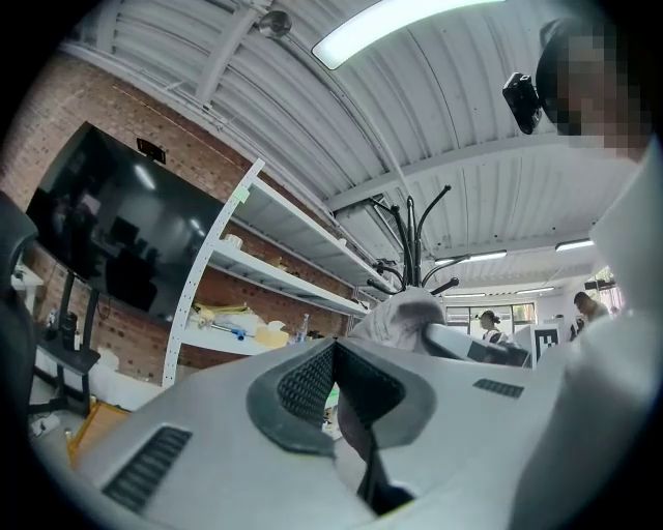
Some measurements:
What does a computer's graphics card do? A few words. Renders images for display
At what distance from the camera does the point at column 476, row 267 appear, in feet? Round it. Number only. 10
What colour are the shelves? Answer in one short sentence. The shelves are white.
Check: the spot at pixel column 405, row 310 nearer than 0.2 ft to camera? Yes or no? no
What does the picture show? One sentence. A fisheye view past a gripper shows a workspace with a brick wall, a large dark screen, white shelves, a black coat stand and a few people.
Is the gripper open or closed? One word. Open
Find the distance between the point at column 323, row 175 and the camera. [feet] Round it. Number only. 6
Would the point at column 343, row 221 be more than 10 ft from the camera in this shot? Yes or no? no
